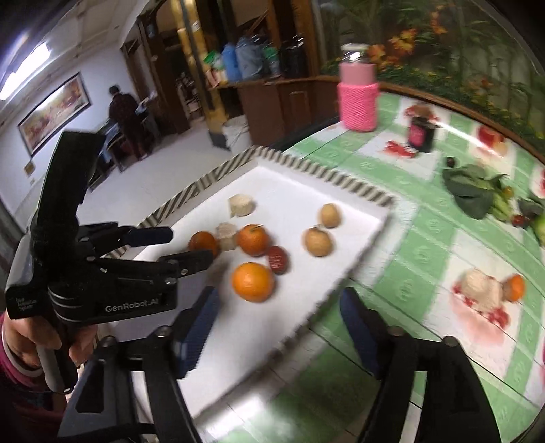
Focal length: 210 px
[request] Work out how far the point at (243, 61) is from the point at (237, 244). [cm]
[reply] 148.4 centimeters.
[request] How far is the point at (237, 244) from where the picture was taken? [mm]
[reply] 221 millimeters.
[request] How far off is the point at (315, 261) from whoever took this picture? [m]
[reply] 0.194 meters.
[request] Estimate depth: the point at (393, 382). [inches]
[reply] 1.8 inches.
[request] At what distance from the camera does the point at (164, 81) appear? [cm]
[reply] 232.3 centimeters.
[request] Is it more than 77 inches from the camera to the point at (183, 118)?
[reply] Yes.
